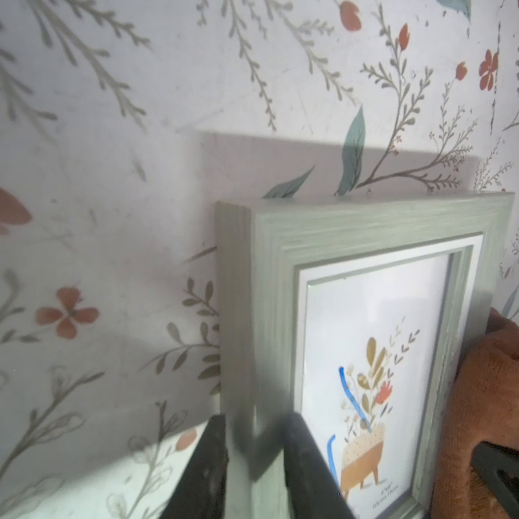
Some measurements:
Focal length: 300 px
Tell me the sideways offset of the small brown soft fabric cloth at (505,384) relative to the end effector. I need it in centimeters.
11.9 centimeters right.

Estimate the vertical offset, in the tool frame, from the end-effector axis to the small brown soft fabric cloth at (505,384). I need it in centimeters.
2.8 centimeters down.

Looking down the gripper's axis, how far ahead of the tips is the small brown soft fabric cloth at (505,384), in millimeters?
42 millimeters.

